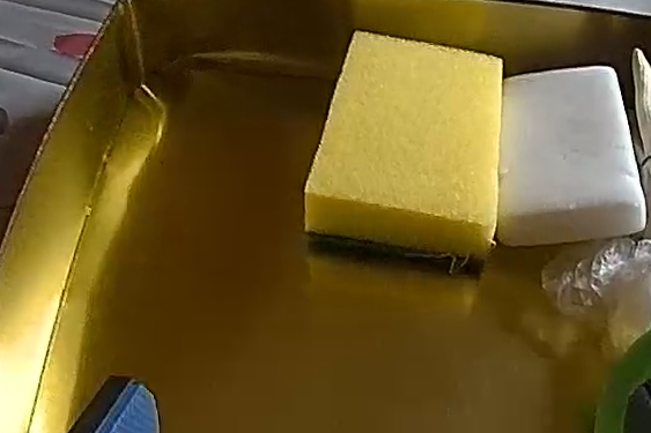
Suppose a calibration error shifted a marker from the white block located at (568, 156) to the yellow sponge. In which direction is the shift, left or right? left
Suppose the picture is shown in a mirror. Does the white block located at (568, 156) then appear on the right? no
